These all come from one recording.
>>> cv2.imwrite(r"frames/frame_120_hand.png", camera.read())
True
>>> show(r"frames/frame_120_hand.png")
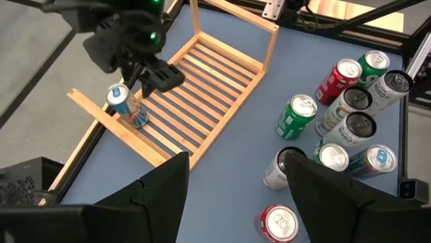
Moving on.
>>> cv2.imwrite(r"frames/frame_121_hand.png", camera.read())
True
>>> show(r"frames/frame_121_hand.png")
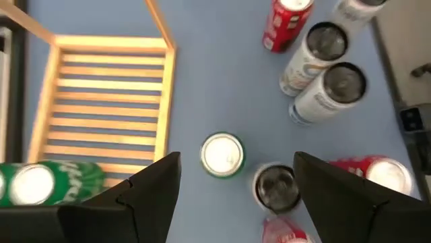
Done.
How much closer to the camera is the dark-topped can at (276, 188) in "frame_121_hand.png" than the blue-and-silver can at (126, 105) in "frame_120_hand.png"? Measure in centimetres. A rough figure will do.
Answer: 21cm.
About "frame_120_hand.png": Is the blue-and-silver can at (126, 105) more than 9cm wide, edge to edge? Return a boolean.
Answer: False
